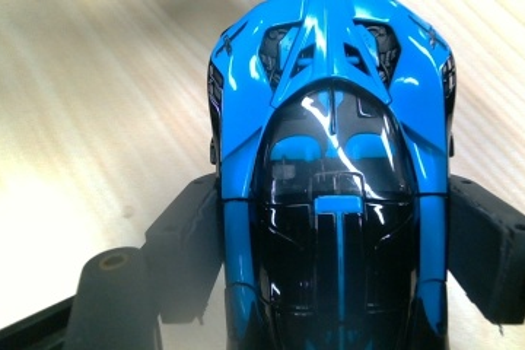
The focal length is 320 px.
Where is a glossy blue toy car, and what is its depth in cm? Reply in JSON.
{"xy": [331, 69], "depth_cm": 7.6}
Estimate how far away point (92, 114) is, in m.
0.166
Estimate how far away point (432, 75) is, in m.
0.074
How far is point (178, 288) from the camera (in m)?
0.064
